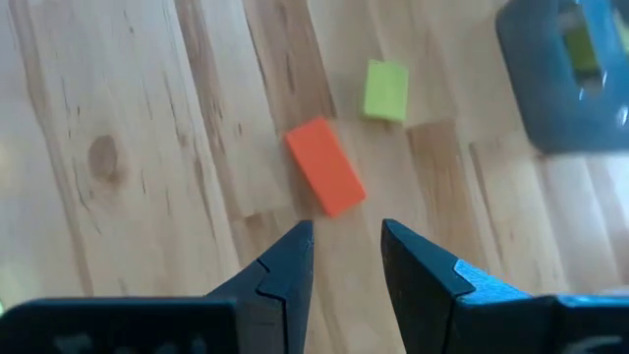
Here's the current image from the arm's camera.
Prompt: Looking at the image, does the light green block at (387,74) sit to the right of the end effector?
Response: yes

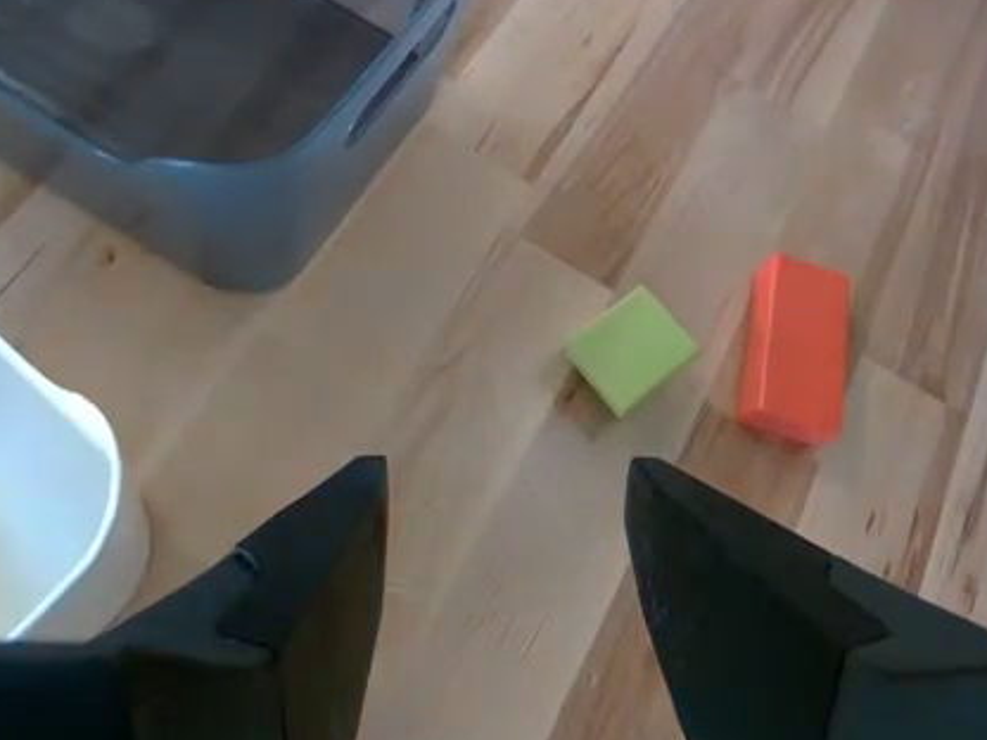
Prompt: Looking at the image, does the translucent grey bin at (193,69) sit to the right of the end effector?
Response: no

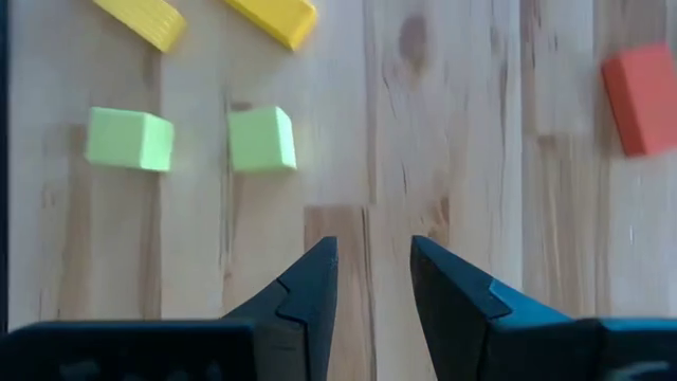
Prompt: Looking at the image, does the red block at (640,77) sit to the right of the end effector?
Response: yes

